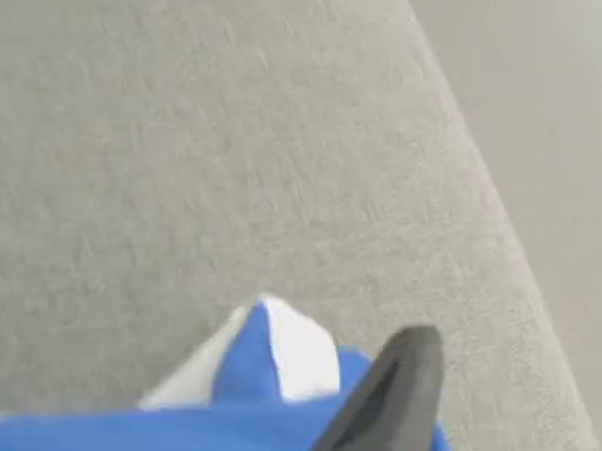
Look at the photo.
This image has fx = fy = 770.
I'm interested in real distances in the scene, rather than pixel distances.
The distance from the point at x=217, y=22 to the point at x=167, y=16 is 15 millimetres.
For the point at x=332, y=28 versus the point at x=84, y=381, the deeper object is the point at x=332, y=28.
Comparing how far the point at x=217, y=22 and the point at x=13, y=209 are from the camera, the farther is the point at x=217, y=22.
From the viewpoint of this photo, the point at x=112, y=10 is 252 millimetres away.
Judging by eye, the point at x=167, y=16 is 257 millimetres from the camera.
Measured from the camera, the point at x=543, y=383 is 258 millimetres away.
